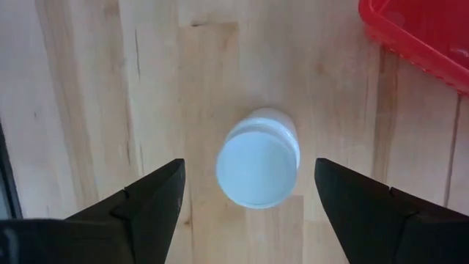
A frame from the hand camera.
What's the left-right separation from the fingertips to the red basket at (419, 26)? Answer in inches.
Probably 3.8in right.

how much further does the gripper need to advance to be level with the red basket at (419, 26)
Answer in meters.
Estimated 0.053m.

